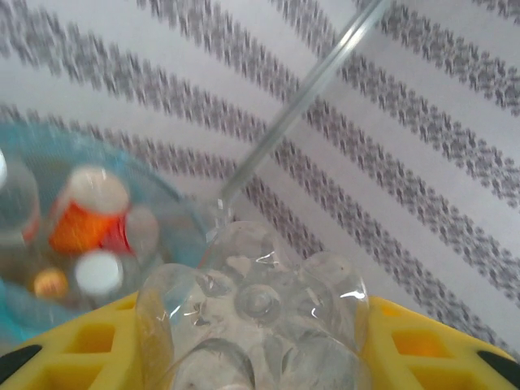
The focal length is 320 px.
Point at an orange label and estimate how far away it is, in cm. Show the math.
Location: (80, 231)
Opposite edges: (60, 218), (101, 240)
Size in the image = √((101 - 60)² + (240 - 218)²) = 47 px
Actual size ≈ 4.5 cm
Distance from the camera = focal length × actual size / size in the image = 320 × 4.5 / 47 = 30.6 cm
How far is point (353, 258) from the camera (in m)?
0.770
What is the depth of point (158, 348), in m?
0.071
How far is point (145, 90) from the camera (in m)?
0.536
